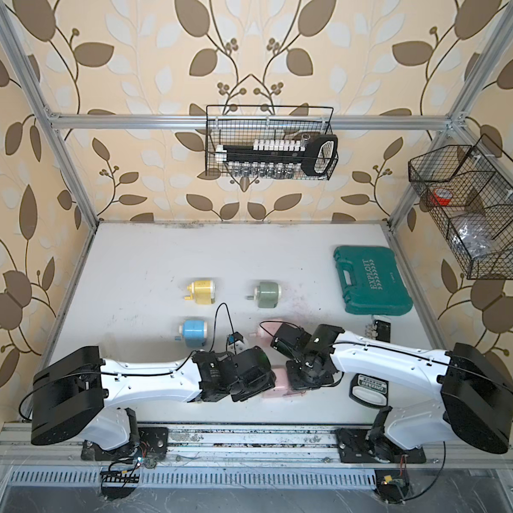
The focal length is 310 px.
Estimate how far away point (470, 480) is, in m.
0.71
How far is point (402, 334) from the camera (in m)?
0.93
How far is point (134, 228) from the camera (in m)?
1.22
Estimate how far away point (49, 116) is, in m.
0.92
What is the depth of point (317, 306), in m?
1.00
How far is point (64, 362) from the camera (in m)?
0.46
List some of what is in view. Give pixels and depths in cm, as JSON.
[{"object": "black socket holder rail", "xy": [316, 152], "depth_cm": 84.7}, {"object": "clear plastic bag", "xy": [466, 236], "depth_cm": 71.5}]
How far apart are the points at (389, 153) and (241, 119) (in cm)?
51.0
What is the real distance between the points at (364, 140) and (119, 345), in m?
0.97
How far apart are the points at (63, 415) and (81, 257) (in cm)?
85.3
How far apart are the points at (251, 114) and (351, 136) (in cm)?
32.4
